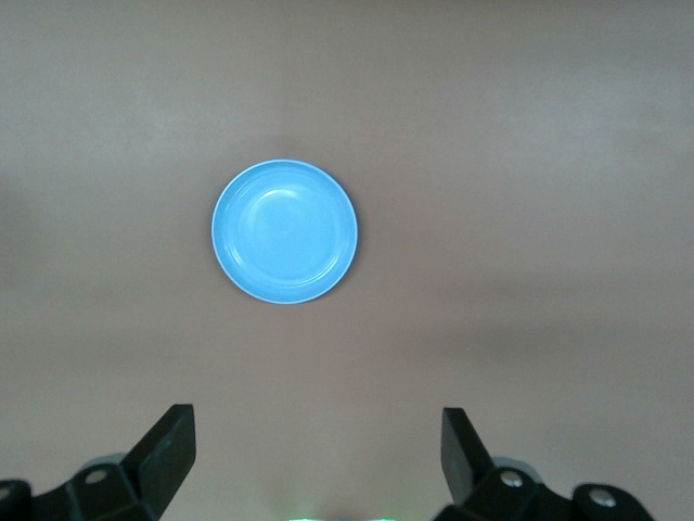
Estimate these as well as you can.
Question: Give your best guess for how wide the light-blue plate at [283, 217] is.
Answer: 20.0 centimeters

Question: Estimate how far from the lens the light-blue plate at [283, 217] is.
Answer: 58.8 centimeters

